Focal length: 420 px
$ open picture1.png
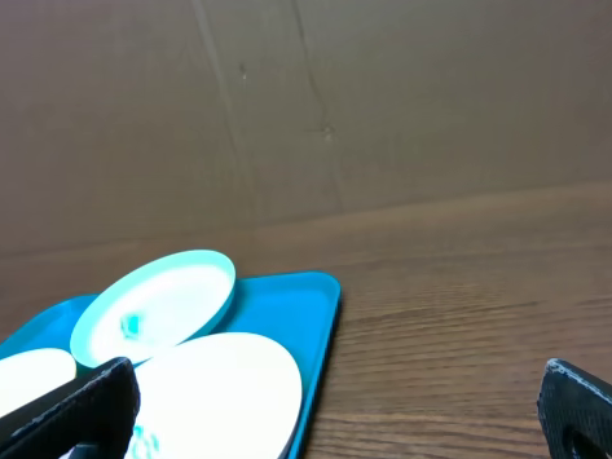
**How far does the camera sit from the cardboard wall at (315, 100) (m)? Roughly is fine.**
The depth of the cardboard wall at (315, 100) is 0.60 meters.

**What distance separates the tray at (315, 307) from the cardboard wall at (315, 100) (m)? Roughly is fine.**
The distance from the tray at (315, 307) to the cardboard wall at (315, 100) is 0.31 meters.

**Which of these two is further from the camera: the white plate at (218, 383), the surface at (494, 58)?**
Of the white plate at (218, 383) and the surface at (494, 58), the one with the larger depth is the surface at (494, 58).

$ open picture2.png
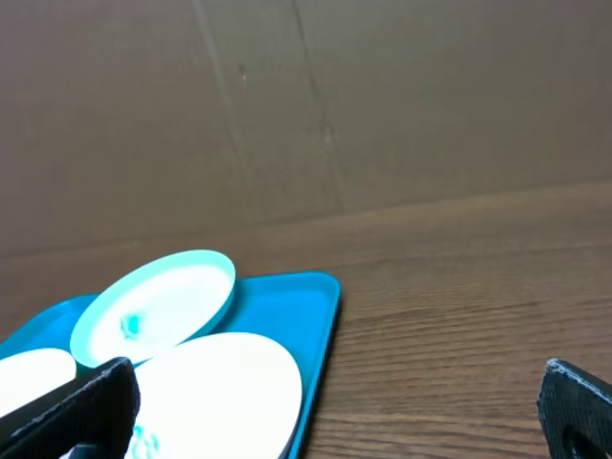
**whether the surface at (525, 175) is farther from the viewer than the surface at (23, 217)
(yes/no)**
no

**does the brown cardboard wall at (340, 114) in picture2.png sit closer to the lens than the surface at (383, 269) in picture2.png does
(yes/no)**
no

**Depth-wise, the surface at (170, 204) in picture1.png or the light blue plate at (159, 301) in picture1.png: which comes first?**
When the surface at (170, 204) in picture1.png and the light blue plate at (159, 301) in picture1.png are compared by distance to the camera, the closer is the light blue plate at (159, 301) in picture1.png.

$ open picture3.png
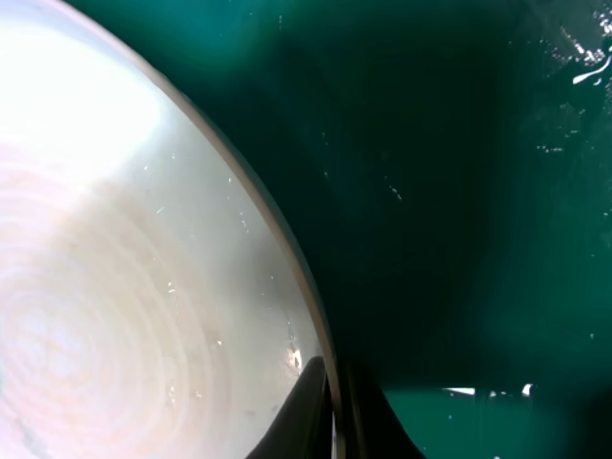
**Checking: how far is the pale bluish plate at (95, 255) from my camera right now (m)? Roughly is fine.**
The pale bluish plate at (95, 255) is at a depth of 0.10 meters.

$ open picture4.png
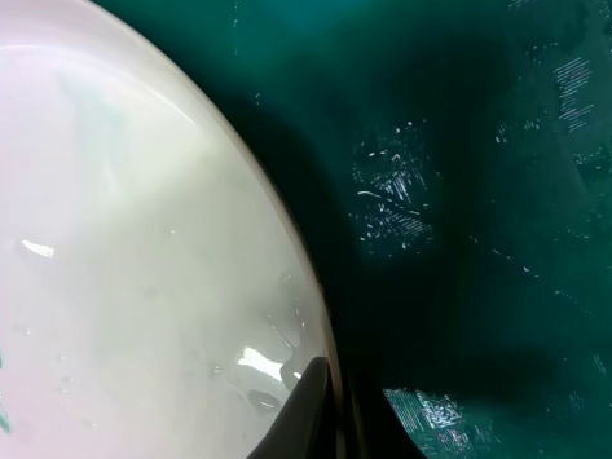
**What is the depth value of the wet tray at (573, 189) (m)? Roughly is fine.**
The distance between the lens and the wet tray at (573, 189) is 0.07 meters.

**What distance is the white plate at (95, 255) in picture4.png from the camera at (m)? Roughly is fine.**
The image puts the white plate at (95, 255) in picture4.png at a depth of 0.12 meters.

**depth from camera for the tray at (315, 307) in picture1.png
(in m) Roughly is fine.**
The z-distance from the camera to the tray at (315, 307) in picture1.png is 0.44 meters.

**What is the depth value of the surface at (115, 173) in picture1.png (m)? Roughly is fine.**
The distance from the camera to the surface at (115, 173) in picture1.png is 0.76 meters.

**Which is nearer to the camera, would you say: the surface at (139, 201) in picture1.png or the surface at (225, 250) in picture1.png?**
Comparing the surface at (139, 201) in picture1.png and the surface at (225, 250) in picture1.png, the smaller distance from the camera belongs to the surface at (225, 250) in picture1.png.

